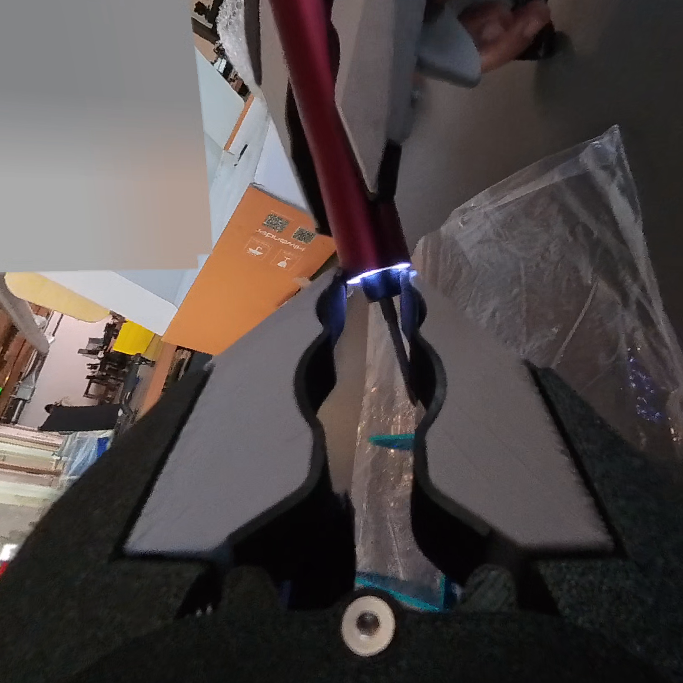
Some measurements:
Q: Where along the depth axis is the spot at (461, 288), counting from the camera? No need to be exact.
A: Around 23 cm.
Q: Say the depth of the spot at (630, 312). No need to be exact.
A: Around 15 cm.
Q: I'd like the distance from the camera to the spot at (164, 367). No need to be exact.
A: Around 125 cm.
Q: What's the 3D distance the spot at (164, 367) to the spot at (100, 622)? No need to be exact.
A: Around 126 cm.
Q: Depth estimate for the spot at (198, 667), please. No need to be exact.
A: Around 5 cm.
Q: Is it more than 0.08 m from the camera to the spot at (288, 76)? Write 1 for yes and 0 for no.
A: 1
